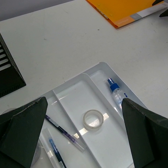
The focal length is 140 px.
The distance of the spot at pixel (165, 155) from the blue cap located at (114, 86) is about 32 centimeters.
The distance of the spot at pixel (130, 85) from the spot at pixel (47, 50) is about 30 centimeters.
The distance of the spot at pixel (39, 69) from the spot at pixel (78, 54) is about 14 centimeters.
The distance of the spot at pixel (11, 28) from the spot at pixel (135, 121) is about 57 centimeters.
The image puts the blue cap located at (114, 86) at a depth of 38 centimeters.
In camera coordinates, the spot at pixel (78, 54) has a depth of 47 centimeters.
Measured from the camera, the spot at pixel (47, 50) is 47 centimeters away.
